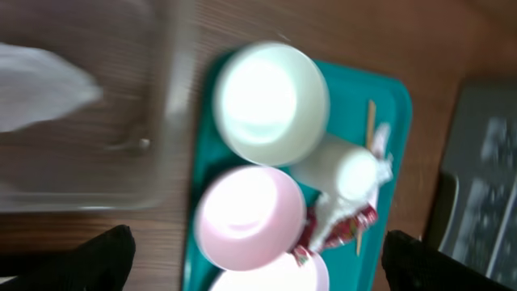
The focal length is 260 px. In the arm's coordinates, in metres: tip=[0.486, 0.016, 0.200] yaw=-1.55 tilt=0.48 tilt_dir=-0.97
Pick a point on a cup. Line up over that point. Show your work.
Cup: pixel (250, 213)
Going straight down, the gripper lands at: (181, 142)
Error right in the image ≈ 0.076 m
Error up in the image ≈ -0.092 m
Image right, in the arm's axes = (cos(yaw), sin(yaw)) = (cos(-1.55), sin(-1.55)) = (0.021, -1.000)
Image up, in the arm's axes = (-sin(yaw), cos(yaw)) = (1.000, 0.021)
Move = error right · image right + error up · image up = 0.076 · (0.021, -1.000) + (-0.092) · (1.000, 0.021) = (-0.090, -0.078) m
New position = tip + move = (0.486, 0.016) + (-0.090, -0.078) = (0.396, -0.062) m
Distance to move = √((-0.090)² + (-0.078)²) = 0.119 m
Lined up before moving (within 0.02 m)? 0.119 ≥ 0.02, so no
